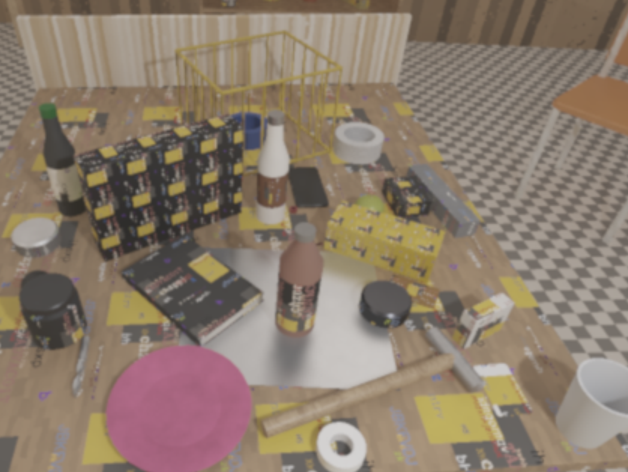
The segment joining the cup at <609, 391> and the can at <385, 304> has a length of 0.321 m.
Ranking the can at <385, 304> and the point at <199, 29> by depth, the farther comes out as the point at <199, 29>.
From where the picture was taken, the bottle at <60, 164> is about 0.928 m away.
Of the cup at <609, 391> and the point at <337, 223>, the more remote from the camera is the point at <337, 223>.
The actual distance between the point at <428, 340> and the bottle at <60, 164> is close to 0.732 m.
